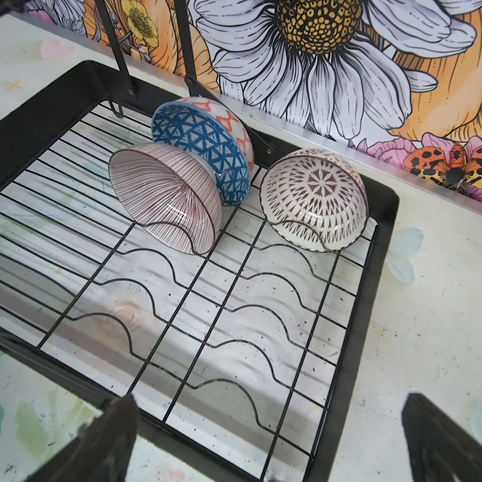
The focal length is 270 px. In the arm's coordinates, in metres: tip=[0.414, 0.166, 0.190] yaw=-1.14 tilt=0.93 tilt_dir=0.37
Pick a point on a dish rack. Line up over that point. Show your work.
Dish rack: at (227, 333)
Going straight down, the gripper lands at: (253, 404)
Gap right in the picture ≈ -0.027 m
Gap up in the picture ≈ 0.058 m
Picture right, in the arm's axes = (cos(yaw), sin(yaw)) = (cos(-1.14), sin(-1.14)) = (0.418, -0.909)
Picture up, in the arm's axes = (-sin(yaw), cos(yaw)) = (0.909, 0.418)
Move = gap right × picture right + gap up × picture up = -0.027 × (0.418, -0.909) + 0.058 × (0.909, 0.418) = (0.041, 0.049) m
New position = tip + move = (0.414, 0.166) + (0.041, 0.049) = (0.455, 0.215) m
Length of the move = √(0.041² + 0.049²) = 0.064 m
Lined up before the move (within 0.02 m)? 0.064 ≥ 0.02, so no
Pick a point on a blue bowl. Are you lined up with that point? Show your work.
Blue bowl: at (187, 127)
Going straight down, the gripper lands at: (253, 404)
Gap right in the picture ≈ -0.071 m
Gap up in the picture ≈ 0.219 m
Picture right, in the arm's axes = (cos(yaw), sin(yaw)) = (cos(-1.14), sin(-1.14)) = (0.418, -0.909)
Picture up, in the arm's axes = (-sin(yaw), cos(yaw)) = (0.909, 0.418)
Move = gap right × picture right + gap up × picture up = -0.071 × (0.418, -0.909) + 0.219 × (0.909, 0.418) = (0.169, 0.156) m
New position = tip + move = (0.414, 0.166) + (0.169, 0.156) = (0.583, 0.322) m
Length of the move = √(0.169² + 0.156²) = 0.230 m
Lined up (within 0.02 m)? 0.230 ≥ 0.02, so no
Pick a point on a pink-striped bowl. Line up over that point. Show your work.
Pink-striped bowl: at (165, 189)
Going straight down, the gripper lands at: (253, 404)
Gap right in the picture ≈ -0.102 m
Gap up in the picture ≈ 0.195 m
Picture right, in the arm's axes = (cos(yaw), sin(yaw)) = (cos(-1.14), sin(-1.14)) = (0.418, -0.909)
Picture up, in the arm's axes = (-sin(yaw), cos(yaw)) = (0.909, 0.418)
Move = gap right × picture right + gap up × picture up = -0.102 × (0.418, -0.909) + 0.195 × (0.909, 0.418) = (0.135, 0.174) m
New position = tip + move = (0.414, 0.166) + (0.135, 0.174) = (0.549, 0.340) m
Length of the move = √(0.135² + 0.174²) = 0.220 m
Lined up before the move (within 0.02 m)? 0.220 ≥ 0.02, so no
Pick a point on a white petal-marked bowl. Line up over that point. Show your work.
White petal-marked bowl: at (313, 188)
Going straight down, the gripper lands at: (253, 404)
Gap right in the picture ≈ 0.063 m
Gap up in the picture ≈ 0.206 m
Picture right, in the arm's axes = (cos(yaw), sin(yaw)) = (cos(-1.14), sin(-1.14)) = (0.418, -0.909)
Picture up, in the arm's axes = (-sin(yaw), cos(yaw)) = (0.909, 0.418)
Move = gap right × picture right + gap up × picture up = 0.063 × (0.418, -0.909) + 0.206 × (0.909, 0.418) = (0.214, 0.029) m
New position = tip + move = (0.414, 0.166) + (0.214, 0.029) = (0.628, 0.195) m
Length of the move = √(0.214² + 0.029²) = 0.216 m
Lined up before the move (within 0.02 m)? 0.216 ≥ 0.02, so no
